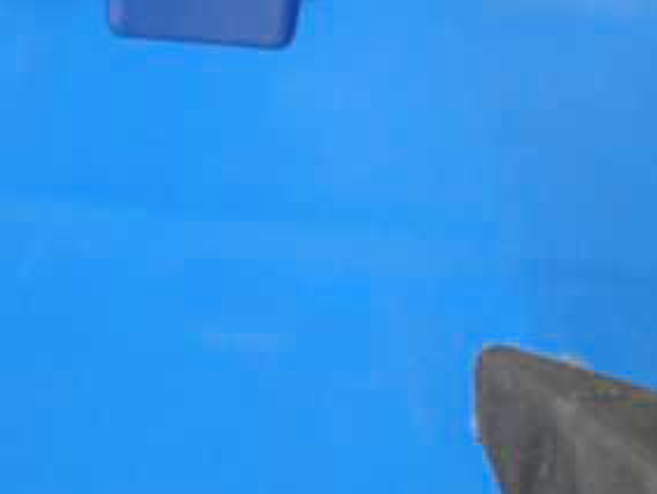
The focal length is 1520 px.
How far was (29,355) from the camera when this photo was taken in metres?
0.518

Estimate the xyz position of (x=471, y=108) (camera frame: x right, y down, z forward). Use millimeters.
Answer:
(62, -60, 668)

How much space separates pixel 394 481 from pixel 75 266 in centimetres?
14.5

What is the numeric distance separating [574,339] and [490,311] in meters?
0.032

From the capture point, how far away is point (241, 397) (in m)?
0.518

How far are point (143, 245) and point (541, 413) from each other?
43.6 centimetres

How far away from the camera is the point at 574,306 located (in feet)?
1.907

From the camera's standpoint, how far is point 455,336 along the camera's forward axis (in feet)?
1.834

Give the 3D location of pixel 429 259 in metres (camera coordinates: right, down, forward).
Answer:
(0.039, 0.005, 0.589)

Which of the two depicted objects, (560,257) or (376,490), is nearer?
(376,490)

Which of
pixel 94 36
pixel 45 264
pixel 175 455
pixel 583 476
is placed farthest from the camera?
pixel 94 36

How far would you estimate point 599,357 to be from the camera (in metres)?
0.562

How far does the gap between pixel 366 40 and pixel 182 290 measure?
19.2 centimetres

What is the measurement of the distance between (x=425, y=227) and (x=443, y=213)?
1.3cm

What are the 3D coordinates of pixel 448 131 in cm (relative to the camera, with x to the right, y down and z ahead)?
(5.1, -4.9, 65.4)

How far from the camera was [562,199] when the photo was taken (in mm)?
629

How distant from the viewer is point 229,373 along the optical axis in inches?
20.72

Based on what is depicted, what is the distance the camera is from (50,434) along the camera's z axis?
492 millimetres

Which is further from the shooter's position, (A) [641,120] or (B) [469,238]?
(A) [641,120]

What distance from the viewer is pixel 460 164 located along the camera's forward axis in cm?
63.7

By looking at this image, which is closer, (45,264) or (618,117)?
(45,264)

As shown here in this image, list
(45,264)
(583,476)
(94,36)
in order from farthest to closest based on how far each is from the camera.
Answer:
(94,36) > (45,264) > (583,476)

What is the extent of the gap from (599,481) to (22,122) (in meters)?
0.515
